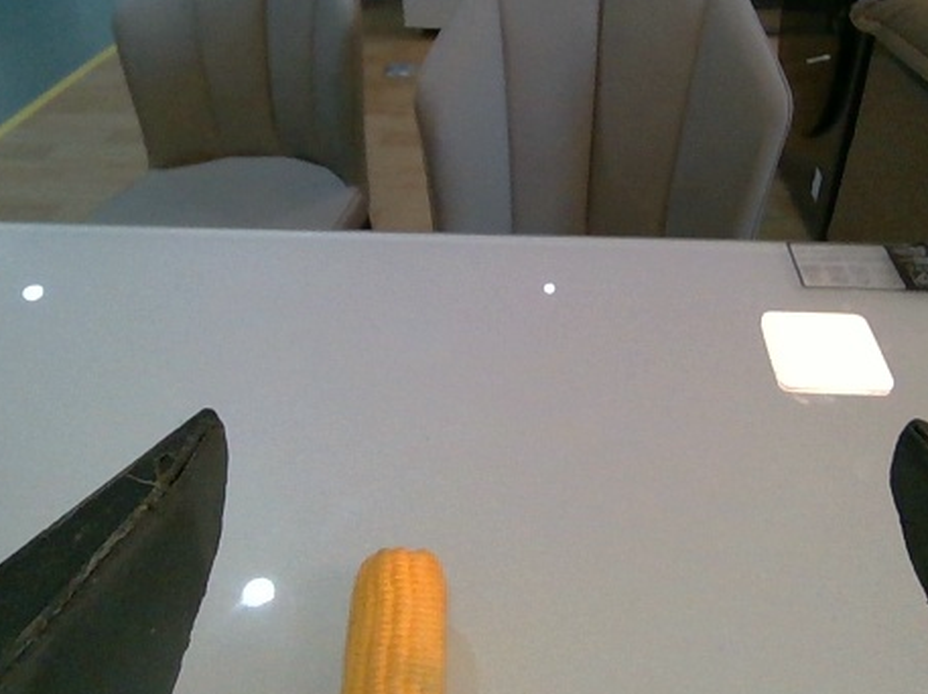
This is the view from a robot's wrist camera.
To point the jaws dead-on at the corn, how much should they move horizontally and vertically in the end effector's frame, in millimetres? Answer in a sentence.
Translate 55 mm to the left and 282 mm down.
how much further forward from the fingertips to the corn
Answer in millimetres. Answer in a sentence.
It's 165 mm.
